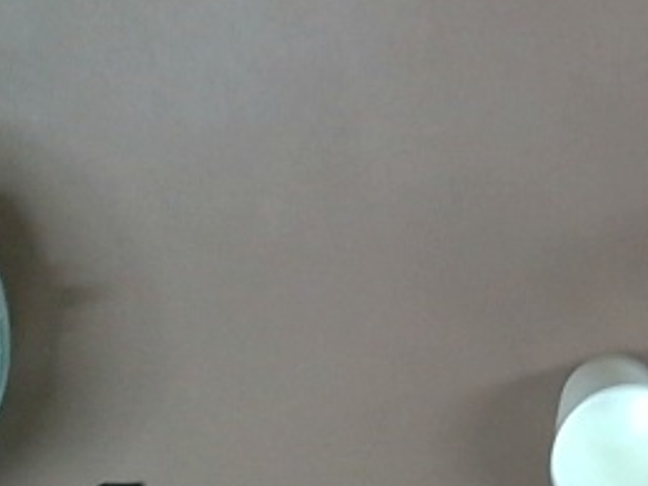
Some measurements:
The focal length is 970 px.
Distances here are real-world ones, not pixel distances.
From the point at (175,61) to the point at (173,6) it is 0.030 meters.
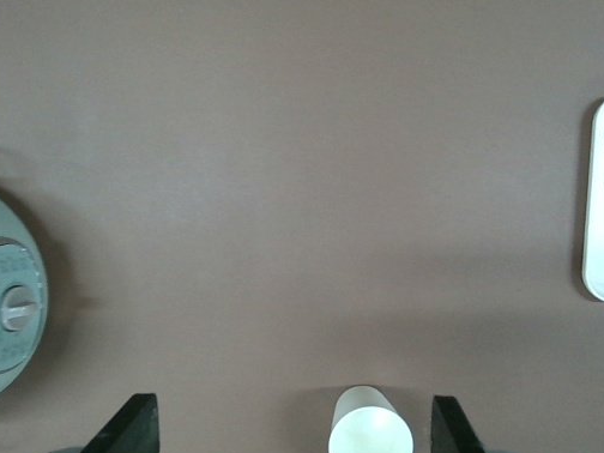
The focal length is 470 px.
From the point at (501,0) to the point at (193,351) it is 0.493 meters.
